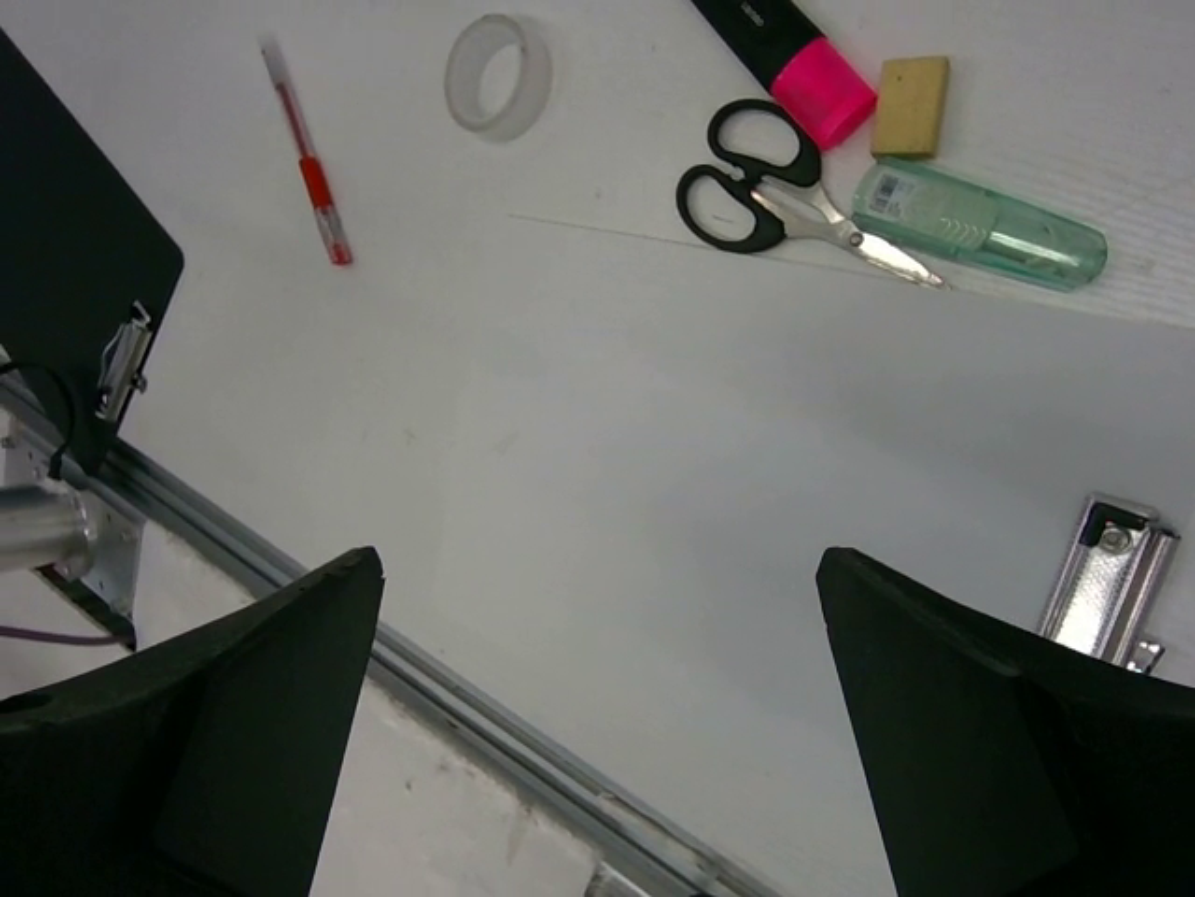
Which is the closer of the two, the red pen at <312, 172> or the tan eraser at <910, 111>?
The tan eraser.
Tell me how long the tan eraser at <910, 111> is, end to end. No need to be exact.
3 centimeters.
Compute the depth of the pink highlighter at <781, 47> in camera coordinates. No need to be exact.
27 centimeters.
how wide would u say the tan eraser at <910, 111> is
No need to be exact.
2 centimeters.
